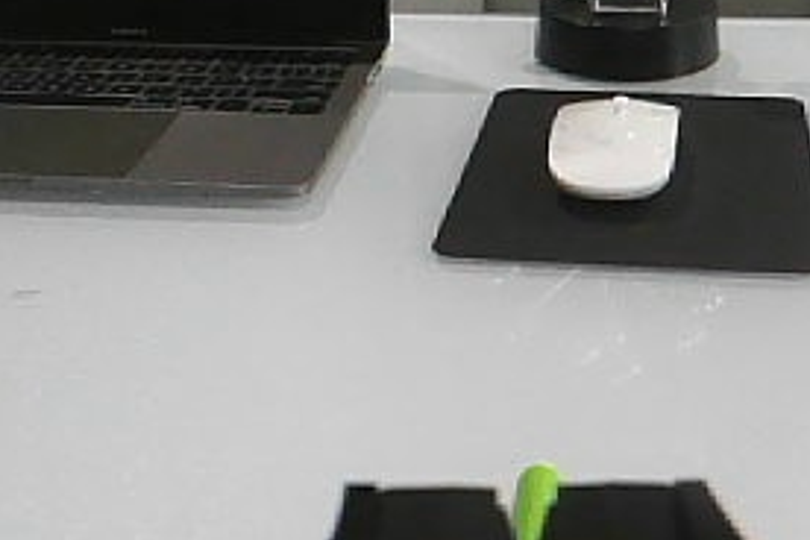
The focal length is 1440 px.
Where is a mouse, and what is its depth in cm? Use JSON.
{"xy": [611, 148], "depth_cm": 64.9}
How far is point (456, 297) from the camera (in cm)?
56.7
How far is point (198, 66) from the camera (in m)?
0.80
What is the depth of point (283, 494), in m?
0.45
